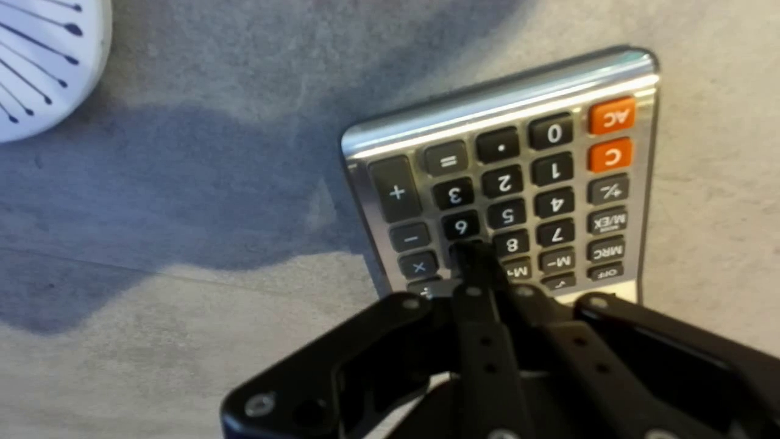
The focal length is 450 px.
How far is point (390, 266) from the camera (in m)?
0.17
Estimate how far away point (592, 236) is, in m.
0.17
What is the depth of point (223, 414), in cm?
8.1
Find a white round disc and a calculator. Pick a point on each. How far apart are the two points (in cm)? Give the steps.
White round disc: pixel (55, 31), depth ≈ 12.1 cm
Calculator: pixel (507, 165), depth ≈ 14.7 cm
Difference in the image plane ≈ 13.3 cm
Depth difference = 14.7 − 12.1 = 2.6 cm
Total distance = √(difference in the image plane² + depth difference²) = √(13.3² + 2.6²) = 13.6 cm
